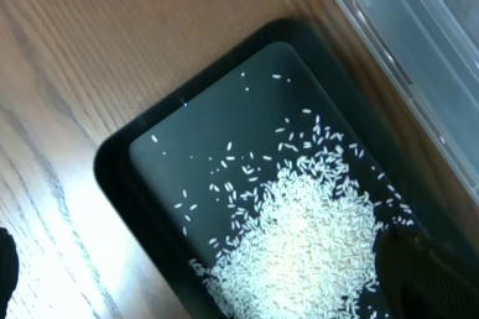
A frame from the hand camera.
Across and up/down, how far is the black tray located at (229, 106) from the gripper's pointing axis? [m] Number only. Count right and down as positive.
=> (0.030, 0.070)
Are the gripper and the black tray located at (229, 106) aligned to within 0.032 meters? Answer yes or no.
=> no
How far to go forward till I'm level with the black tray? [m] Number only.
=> 0.218
